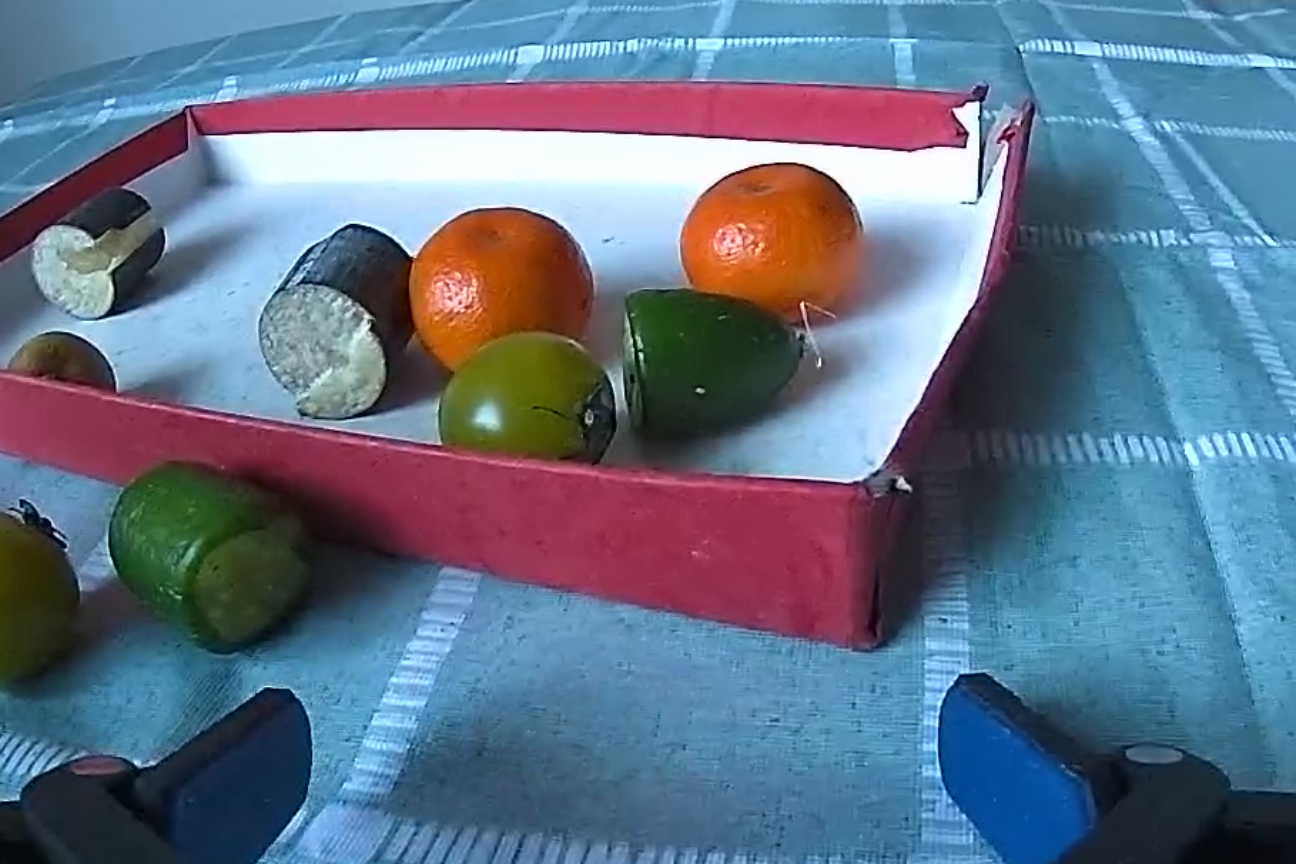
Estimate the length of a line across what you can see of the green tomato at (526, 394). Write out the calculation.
True size ≈ 3.3 cm
Edge pixels: (446, 385), (614, 404)
Apparent size = √((614 - 446)² + (404 - 385)²) = 169 px
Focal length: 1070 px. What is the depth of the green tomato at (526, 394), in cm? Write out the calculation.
Depth = focal length × true size / apparent size = 1070 × 3.3 / 169 = 20.9 cm
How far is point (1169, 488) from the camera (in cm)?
19.9
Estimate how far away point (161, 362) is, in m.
0.288
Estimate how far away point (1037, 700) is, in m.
0.162
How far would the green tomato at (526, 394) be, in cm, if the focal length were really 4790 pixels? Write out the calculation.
Depth = focal length × true size / apparent size = 4790 × 3.3 / 169 = 93.5 cm
